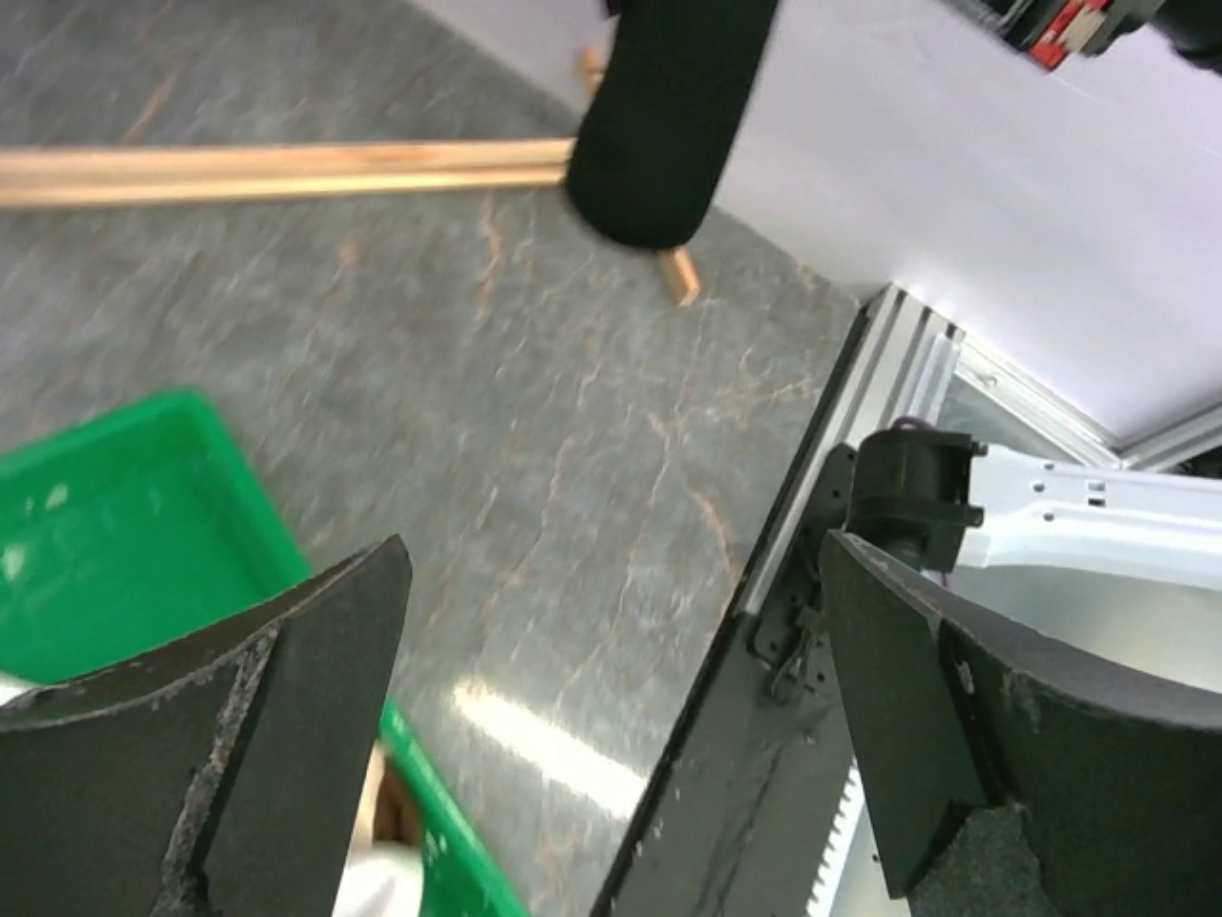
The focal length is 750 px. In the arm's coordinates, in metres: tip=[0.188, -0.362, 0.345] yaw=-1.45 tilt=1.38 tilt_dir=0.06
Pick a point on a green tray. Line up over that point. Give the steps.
Green tray: at (142, 533)
Spot straight below the gripper: (449, 756)
Gap right in the image: about -0.185 m
Gap up in the image: about 0.110 m
Image right, in the arm's axes = (cos(yaw), sin(yaw)) = (cos(-1.45), sin(-1.45)) = (0.121, -0.993)
Image up, in the arm's axes = (-sin(yaw), cos(yaw)) = (0.993, 0.121)
Move = gap right * image right + gap up * image up = -0.185 * (0.121, -0.993) + 0.110 * (0.993, 0.121) = (0.087, 0.197) m
New position = tip + move = (0.188, -0.362) + (0.087, 0.197) = (0.275, -0.165) m
Distance to move = sqrt(0.087^2 + 0.197^2) = 0.215 m
Lined up to begin with (within 0.02 m)? 0.215 >= 0.02, so no
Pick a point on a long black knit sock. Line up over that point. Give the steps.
Long black knit sock: at (659, 125)
Spot straight below the gripper: (449, 756)
Gap right in the image: about 0.016 m
Gap up in the image: about 0.144 m
Image right, in the arm's axes = (cos(yaw), sin(yaw)) = (cos(-1.45), sin(-1.45)) = (0.121, -0.993)
Image up, in the arm's axes = (-sin(yaw), cos(yaw)) = (0.993, 0.121)
Move = gap right * image right + gap up * image up = 0.016 * (0.121, -0.993) + 0.144 * (0.993, 0.121) = (0.145, 0.002) m
New position = tip + move = (0.188, -0.362) + (0.145, 0.002) = (0.333, -0.360) m
Distance to move = sqrt(0.145^2 + 0.002^2) = 0.145 m
Lined up to begin with (within 0.02 m)? 0.145 >= 0.02, so no
